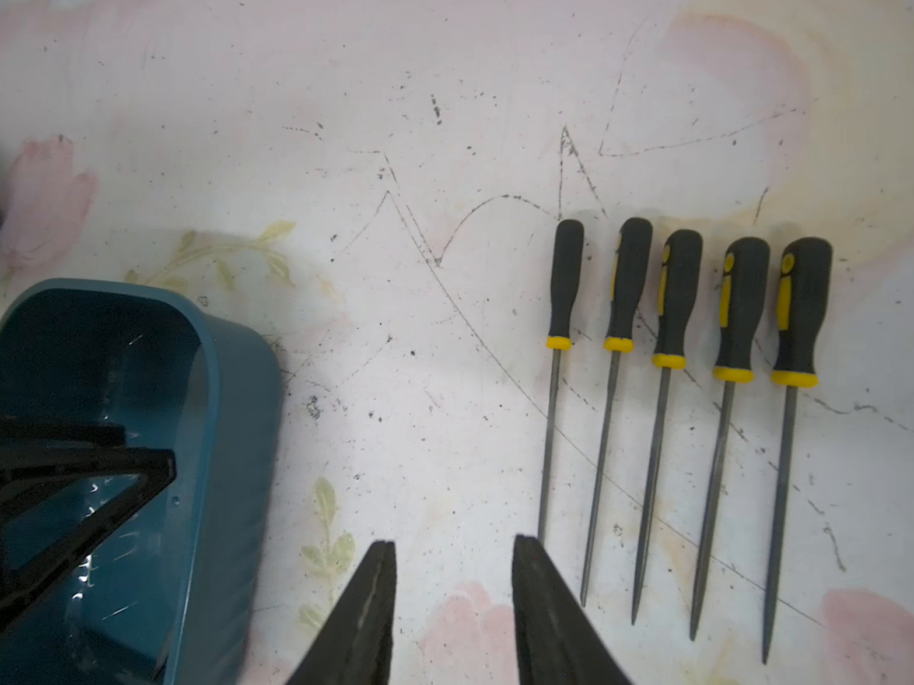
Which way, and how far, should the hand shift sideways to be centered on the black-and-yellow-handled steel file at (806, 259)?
I'd say 15.6 centimeters to the right.
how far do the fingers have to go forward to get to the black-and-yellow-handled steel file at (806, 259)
10.7 centimeters along the approach axis.
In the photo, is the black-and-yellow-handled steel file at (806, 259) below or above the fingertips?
In the photo, the black-and-yellow-handled steel file at (806, 259) is above the fingertips.
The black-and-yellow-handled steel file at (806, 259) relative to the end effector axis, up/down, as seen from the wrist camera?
Offset is 4.0 centimeters up.
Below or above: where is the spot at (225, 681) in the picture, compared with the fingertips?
The spot at (225, 681) appears below the fingertips in the picture.
